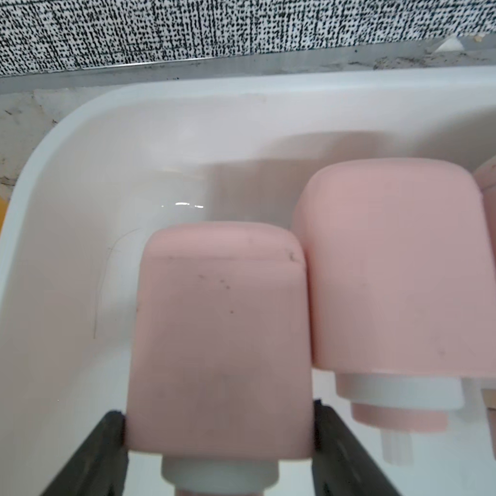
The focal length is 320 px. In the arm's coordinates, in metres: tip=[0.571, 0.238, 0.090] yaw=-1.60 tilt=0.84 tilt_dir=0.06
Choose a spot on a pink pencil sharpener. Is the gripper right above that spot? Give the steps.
Pink pencil sharpener: pixel (220, 347)
Where the gripper would land: (219, 431)
Offset right in the picture ≈ 0.001 m
Offset up in the picture ≈ 0.021 m
Picture right, in the arm's axes = (cos(yaw), sin(yaw)) = (cos(-1.60), sin(-1.60)) = (-0.029, -1.000)
Picture up, in the arm's axes = (-sin(yaw), cos(yaw)) = (1.000, -0.029)
Move = offset right × picture right + offset up × picture up = 0.001 × (-0.029, -1.000) + 0.021 × (1.000, -0.029) = (0.021, -0.002) m
Goal = tip + move = (0.571, 0.238) + (0.021, -0.002) = (0.592, 0.236) m
Distance to move = √(0.021² + (-0.002)²) = 0.021 m
Lined up (within 0.02 m)? 0.021 ≥ 0.02, so no
